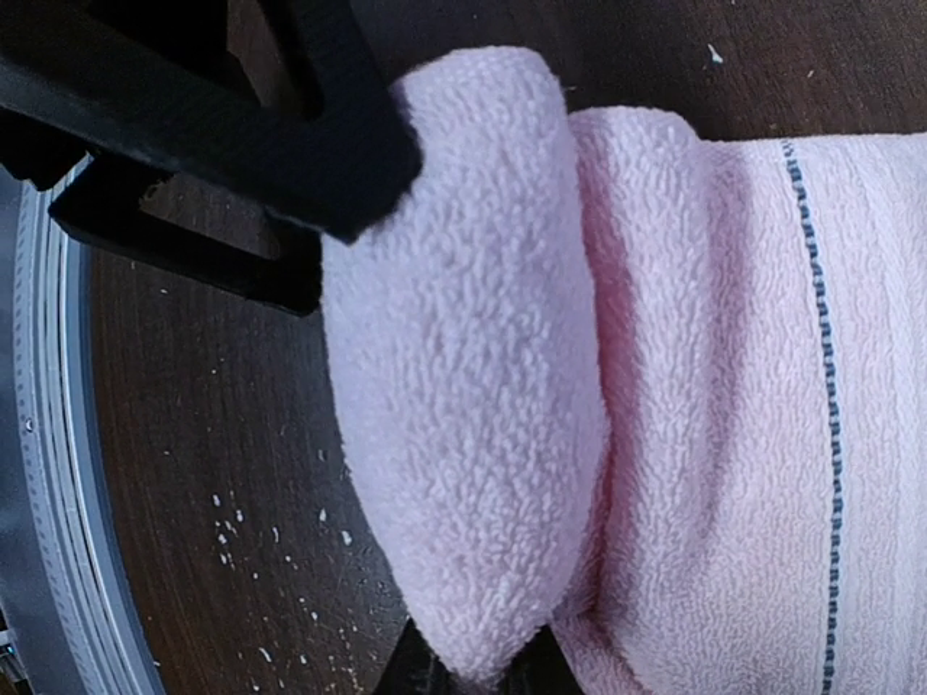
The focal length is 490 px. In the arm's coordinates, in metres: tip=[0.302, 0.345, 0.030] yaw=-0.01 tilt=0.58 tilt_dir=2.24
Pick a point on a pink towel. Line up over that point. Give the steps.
Pink towel: at (629, 340)
Spot straight below the gripper: (505, 576)
Error right in the image ~ 0.028 m
Error up in the image ~ 0.054 m
Image right, in the arm's axes = (cos(yaw), sin(yaw)) = (cos(-0.01), sin(-0.01)) = (1.000, -0.010)
Image up, in the arm's axes = (-sin(yaw), cos(yaw)) = (0.010, 1.000)
Move = error right * image right + error up * image up = 0.028 * (1.000, -0.010) + 0.054 * (0.010, 1.000) = (0.029, 0.054) m
Target = tip + move = (0.302, 0.345) + (0.029, 0.054) = (0.331, 0.399) m
Length of the move = sqrt(0.029**2 + 0.054**2) = 0.061 m
Lined up before the move (within 0.02 m)? 0.061 >= 0.02, so no
